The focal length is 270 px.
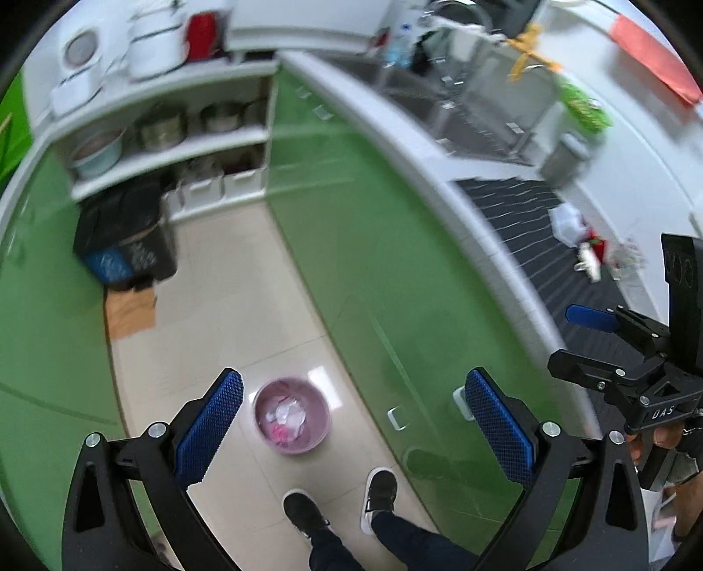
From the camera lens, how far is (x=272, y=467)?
2.570ft

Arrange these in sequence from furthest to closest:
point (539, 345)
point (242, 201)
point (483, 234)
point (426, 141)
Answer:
point (242, 201) → point (426, 141) → point (483, 234) → point (539, 345)

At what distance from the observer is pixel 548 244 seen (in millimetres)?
372

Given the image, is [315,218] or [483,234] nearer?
[483,234]

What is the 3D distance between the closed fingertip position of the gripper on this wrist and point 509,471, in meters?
0.087

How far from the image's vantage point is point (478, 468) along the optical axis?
46.2 cm

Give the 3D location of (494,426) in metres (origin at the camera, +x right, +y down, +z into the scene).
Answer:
(0.051, 0.047, 0.080)

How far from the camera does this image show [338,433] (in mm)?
905

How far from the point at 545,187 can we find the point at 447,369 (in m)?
0.526

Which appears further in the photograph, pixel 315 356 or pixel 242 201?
pixel 242 201

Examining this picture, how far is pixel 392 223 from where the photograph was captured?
0.483 metres

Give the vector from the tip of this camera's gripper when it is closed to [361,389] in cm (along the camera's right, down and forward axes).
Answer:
(2.6, 30.0, 80.4)

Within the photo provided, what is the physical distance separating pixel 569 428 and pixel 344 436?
81.2cm

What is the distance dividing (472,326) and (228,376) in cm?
37.5

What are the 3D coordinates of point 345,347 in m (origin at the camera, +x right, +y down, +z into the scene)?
(-0.031, 0.177, 0.930)

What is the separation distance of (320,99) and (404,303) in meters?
0.524

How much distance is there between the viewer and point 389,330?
629 mm

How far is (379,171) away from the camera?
1.499 feet

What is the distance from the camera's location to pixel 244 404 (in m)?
0.870

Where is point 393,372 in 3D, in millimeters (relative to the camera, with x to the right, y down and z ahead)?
(101, 195, 677)

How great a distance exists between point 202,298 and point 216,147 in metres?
0.643

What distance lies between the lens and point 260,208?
1.306 m

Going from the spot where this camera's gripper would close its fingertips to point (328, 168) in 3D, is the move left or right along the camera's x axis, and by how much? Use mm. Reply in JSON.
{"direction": "left", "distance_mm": 64}

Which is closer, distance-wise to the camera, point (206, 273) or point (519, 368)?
point (519, 368)

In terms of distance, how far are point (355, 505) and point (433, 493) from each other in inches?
11.55

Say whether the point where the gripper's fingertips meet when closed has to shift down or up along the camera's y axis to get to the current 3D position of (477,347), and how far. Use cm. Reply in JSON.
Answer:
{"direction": "down", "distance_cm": 4.6}

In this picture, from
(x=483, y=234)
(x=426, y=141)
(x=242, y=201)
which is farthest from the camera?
(x=242, y=201)
